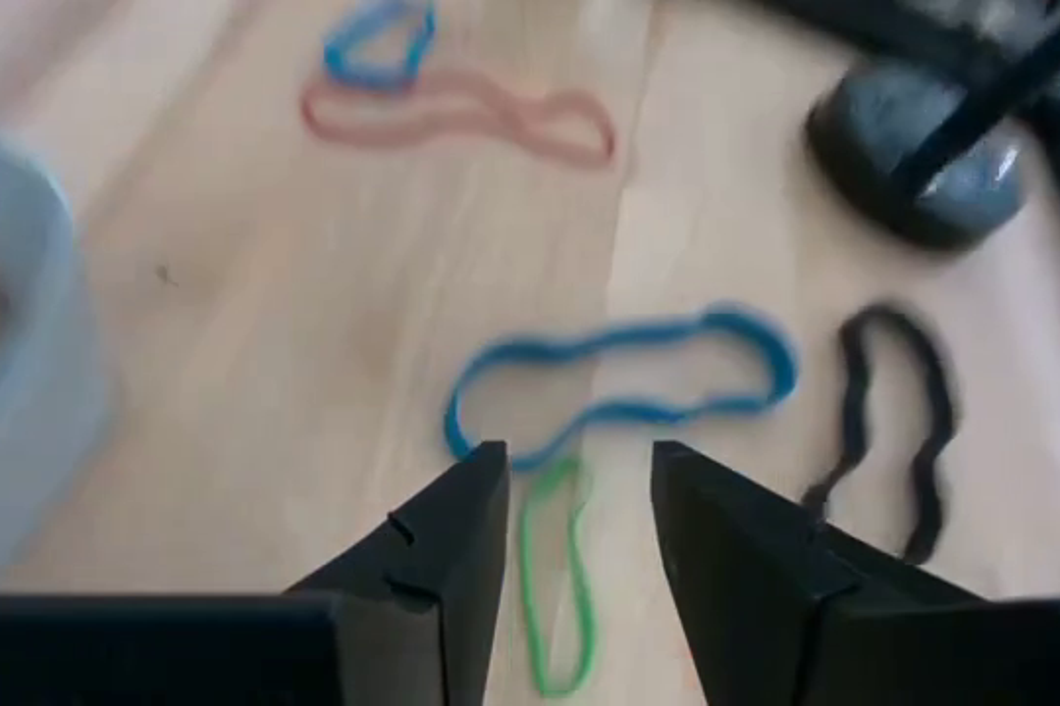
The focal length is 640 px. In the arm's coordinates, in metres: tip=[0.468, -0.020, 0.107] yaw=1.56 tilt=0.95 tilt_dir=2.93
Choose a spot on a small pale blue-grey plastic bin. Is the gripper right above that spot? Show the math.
Small pale blue-grey plastic bin: pixel (38, 401)
Going straight down, the gripper lands at: (450, 597)
Gap right in the image ≈ -0.106 m
Gap up in the image ≈ 0.024 m
Image right, in the arm's axes = (cos(yaw), sin(yaw)) = (cos(1.56), sin(1.56)) = (0.011, 1.000)
Image up, in the arm's axes = (-sin(yaw), cos(yaw)) = (-1.000, 0.011)
Move = gap right · image right + gap up · image up = -0.106 · (0.011, 1.000) + 0.024 · (-1.000, 0.011) = (-0.025, -0.106) m
Goal = tip + move = (0.468, -0.020) + (-0.025, -0.106) = (0.443, -0.126) m
Length of the move = √((-0.025)² + (-0.106)²) = 0.109 m
Lined up (within 0.02 m)? 0.109 ≥ 0.02, so no
